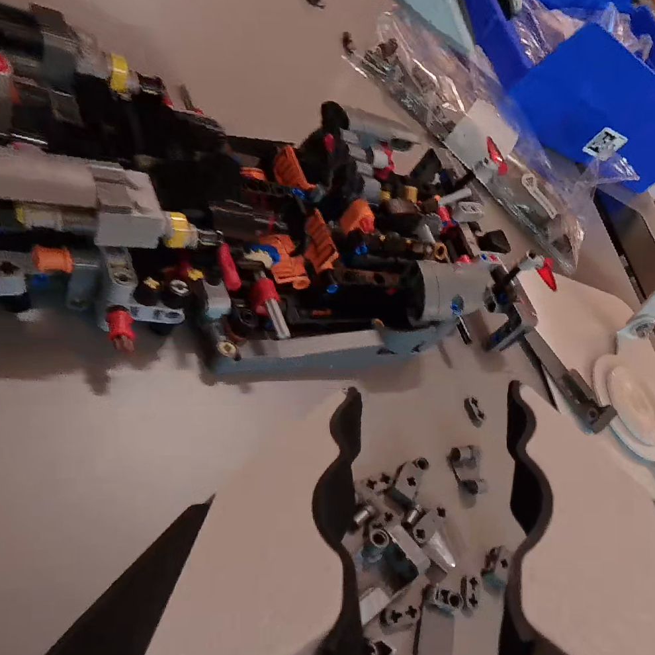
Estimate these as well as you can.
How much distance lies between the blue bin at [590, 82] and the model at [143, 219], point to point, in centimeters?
About 43.7 cm.
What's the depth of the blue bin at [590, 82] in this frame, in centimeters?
About 46.7 cm.
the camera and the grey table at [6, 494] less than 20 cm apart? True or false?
True.
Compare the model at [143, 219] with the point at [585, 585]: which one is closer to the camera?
The point at [585, 585].
